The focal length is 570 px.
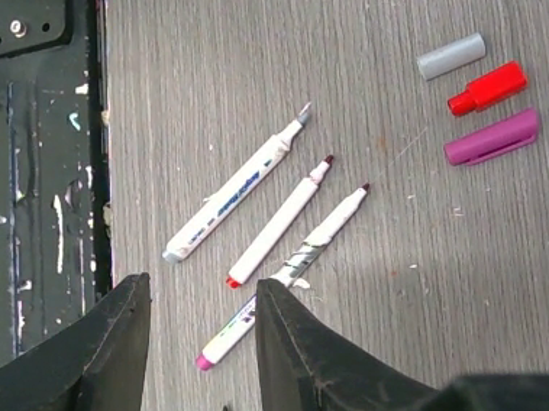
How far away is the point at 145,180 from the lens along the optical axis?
13.27 inches

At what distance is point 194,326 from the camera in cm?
31.8

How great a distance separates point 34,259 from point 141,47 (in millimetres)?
152

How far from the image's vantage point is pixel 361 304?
295 mm

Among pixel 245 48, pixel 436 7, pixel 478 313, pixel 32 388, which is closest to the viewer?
pixel 32 388

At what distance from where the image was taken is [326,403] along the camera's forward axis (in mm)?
68

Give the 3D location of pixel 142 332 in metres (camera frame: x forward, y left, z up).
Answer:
(0.127, 0.030, -0.029)

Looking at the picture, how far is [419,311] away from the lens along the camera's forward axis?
28.7cm

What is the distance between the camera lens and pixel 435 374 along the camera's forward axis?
28.2cm

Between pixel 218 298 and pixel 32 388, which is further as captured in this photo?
pixel 218 298

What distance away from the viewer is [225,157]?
0.33 m

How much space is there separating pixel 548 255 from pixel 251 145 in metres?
0.16

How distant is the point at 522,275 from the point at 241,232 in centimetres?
14.0

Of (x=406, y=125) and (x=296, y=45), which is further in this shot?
(x=296, y=45)

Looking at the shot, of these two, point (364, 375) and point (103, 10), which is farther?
point (103, 10)

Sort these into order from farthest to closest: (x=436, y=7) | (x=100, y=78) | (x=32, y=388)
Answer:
(x=100, y=78) > (x=436, y=7) > (x=32, y=388)

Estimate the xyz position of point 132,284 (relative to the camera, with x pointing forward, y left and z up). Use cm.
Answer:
(13.2, 3.4, -1.9)

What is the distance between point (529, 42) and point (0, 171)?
0.32 meters

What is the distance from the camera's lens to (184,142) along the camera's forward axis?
0.33 m

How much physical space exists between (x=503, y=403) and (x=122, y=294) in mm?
101

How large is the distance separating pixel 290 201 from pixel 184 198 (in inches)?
2.56

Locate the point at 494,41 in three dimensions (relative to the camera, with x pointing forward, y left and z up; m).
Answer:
(0.293, -0.107, 0.080)

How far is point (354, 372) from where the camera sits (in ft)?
0.28
